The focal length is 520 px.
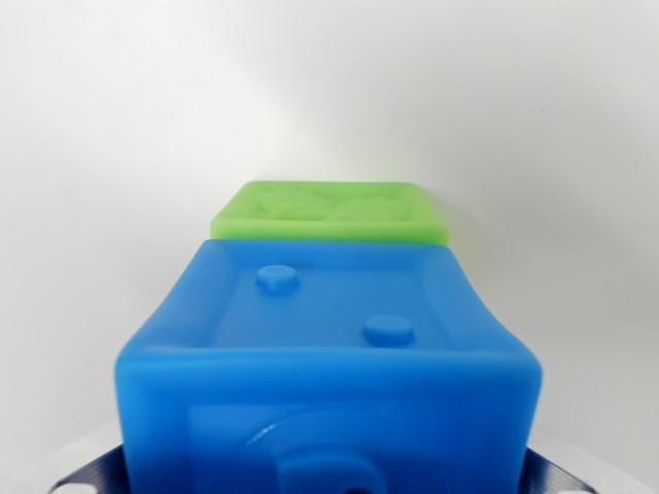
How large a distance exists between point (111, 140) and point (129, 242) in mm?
32

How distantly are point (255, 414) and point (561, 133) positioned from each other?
13.2 cm

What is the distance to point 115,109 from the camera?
158mm

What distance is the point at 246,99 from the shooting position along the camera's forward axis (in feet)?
0.516

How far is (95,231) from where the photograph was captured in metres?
0.169

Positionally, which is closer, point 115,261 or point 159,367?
point 159,367

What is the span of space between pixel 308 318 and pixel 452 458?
2.9 cm

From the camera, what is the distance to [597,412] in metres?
0.186

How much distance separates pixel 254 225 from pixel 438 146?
72 millimetres

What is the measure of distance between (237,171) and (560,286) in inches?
4.39

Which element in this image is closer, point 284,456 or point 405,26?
point 284,456

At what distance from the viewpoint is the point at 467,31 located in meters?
0.152

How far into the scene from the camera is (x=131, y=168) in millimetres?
163

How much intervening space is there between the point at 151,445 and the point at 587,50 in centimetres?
15.3

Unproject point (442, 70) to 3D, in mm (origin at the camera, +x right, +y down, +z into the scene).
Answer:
(31, -53, 155)

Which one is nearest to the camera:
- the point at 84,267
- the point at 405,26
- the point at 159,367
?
the point at 159,367

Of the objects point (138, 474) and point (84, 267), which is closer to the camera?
point (138, 474)

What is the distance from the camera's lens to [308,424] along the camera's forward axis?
0.231ft

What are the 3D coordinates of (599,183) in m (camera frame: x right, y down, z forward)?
(0.082, -0.020, 0.164)

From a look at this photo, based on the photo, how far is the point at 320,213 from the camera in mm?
124

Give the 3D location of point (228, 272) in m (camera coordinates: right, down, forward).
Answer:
(-0.020, 0.004, 0.097)

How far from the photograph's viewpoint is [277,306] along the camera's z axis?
0.084 meters

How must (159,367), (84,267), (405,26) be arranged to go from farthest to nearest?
1. (84,267)
2. (405,26)
3. (159,367)
